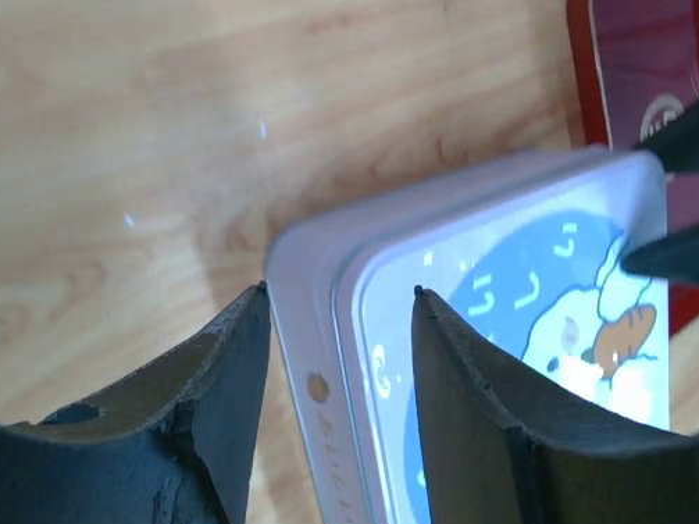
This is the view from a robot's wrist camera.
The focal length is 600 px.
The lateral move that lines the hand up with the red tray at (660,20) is 20.1 centimetres right.
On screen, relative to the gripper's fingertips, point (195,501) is lower.
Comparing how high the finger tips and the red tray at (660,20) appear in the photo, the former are lower.
